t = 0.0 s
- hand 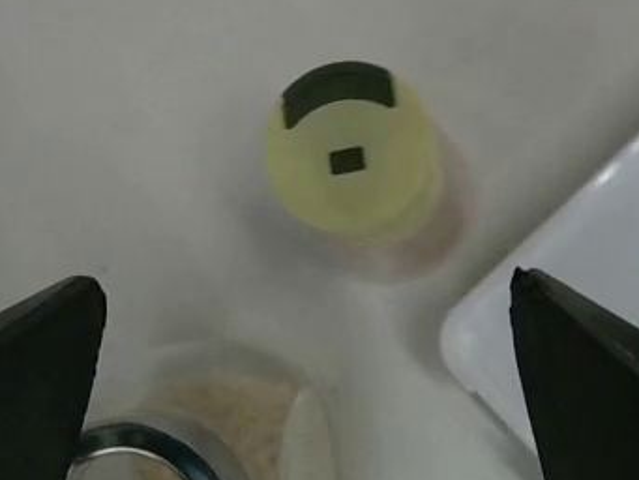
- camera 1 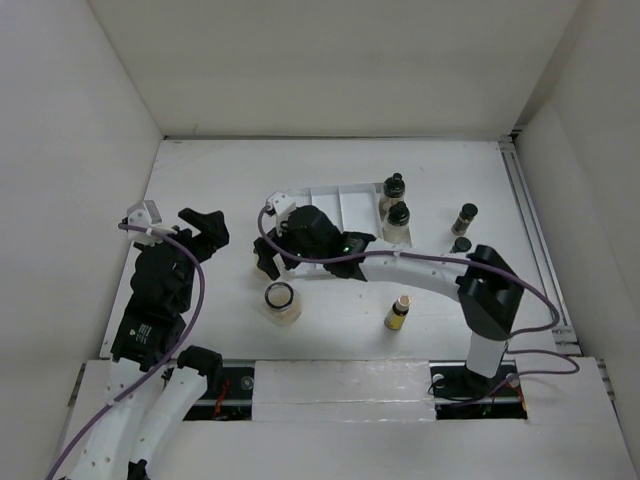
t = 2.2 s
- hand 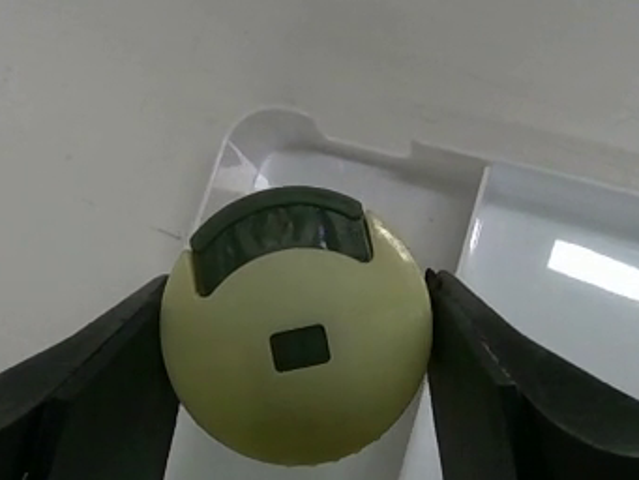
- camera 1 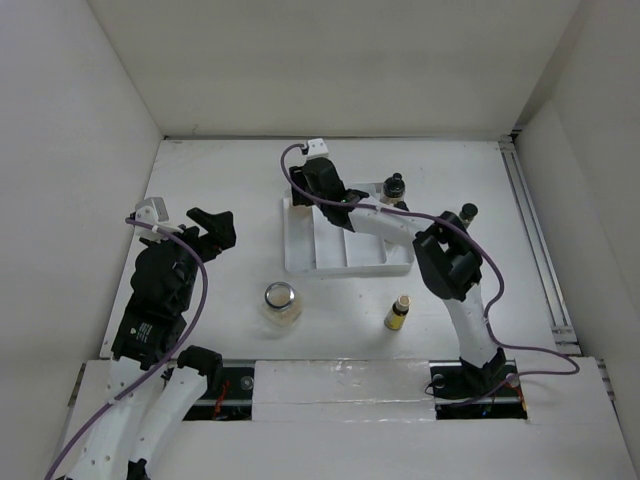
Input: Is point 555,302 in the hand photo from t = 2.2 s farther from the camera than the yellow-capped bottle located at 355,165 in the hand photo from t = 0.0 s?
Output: yep
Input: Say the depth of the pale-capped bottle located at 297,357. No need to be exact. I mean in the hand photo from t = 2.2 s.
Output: roughly 12 centimeters
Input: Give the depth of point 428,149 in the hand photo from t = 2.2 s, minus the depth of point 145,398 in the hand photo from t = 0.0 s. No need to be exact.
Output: -6 centimeters
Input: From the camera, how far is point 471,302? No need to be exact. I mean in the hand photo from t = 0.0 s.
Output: roughly 25 centimeters
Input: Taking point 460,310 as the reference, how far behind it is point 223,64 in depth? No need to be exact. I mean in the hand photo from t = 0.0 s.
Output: roughly 6 centimeters
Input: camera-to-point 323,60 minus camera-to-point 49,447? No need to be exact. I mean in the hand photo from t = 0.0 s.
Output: roughly 18 centimeters
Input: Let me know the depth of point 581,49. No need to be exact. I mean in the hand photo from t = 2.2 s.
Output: roughly 25 centimeters
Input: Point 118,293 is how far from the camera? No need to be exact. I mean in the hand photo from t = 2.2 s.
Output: roughly 27 centimeters
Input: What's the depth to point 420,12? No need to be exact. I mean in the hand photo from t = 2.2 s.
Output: roughly 26 centimeters
